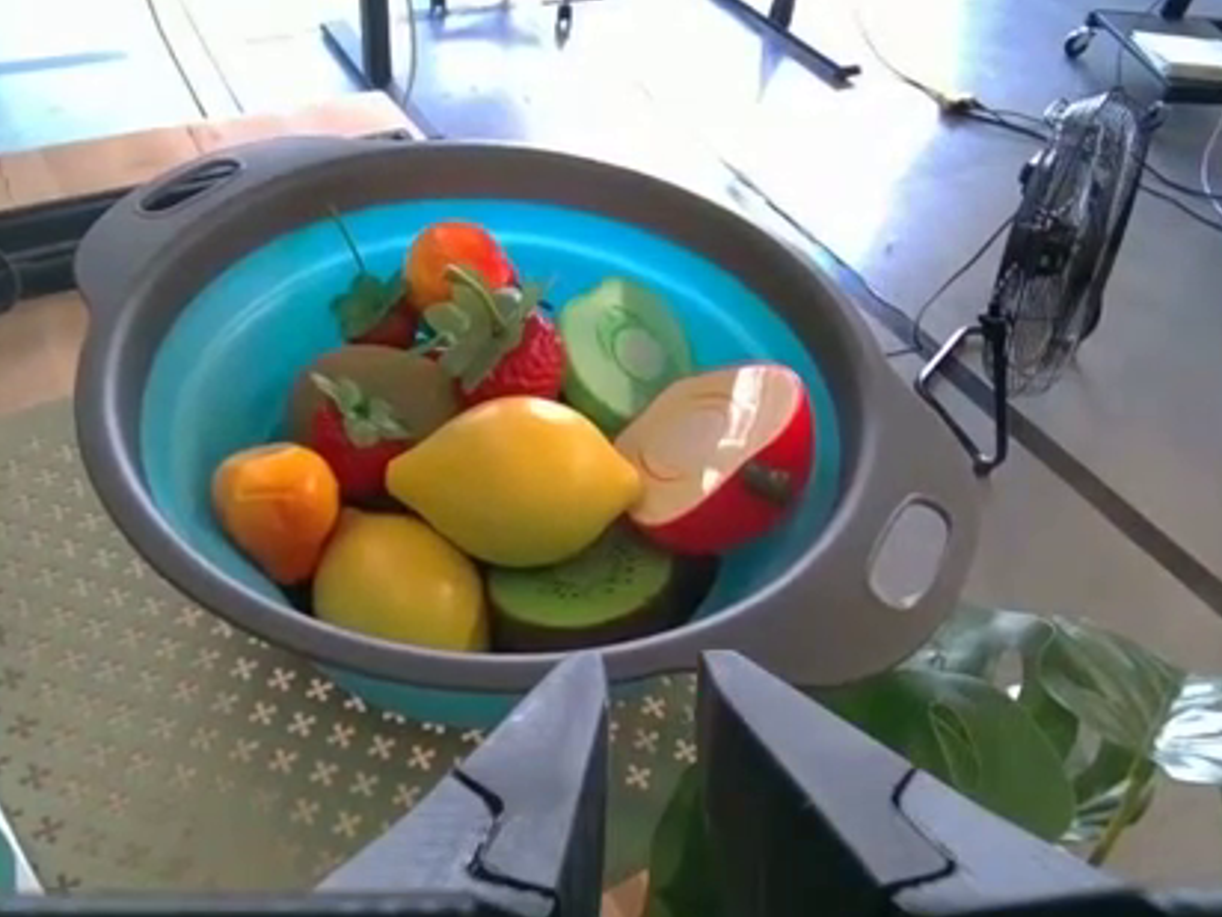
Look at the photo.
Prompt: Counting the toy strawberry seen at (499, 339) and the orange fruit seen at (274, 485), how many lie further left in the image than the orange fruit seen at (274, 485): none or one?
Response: none

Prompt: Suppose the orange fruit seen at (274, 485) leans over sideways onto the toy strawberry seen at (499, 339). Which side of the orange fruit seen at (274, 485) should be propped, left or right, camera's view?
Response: right

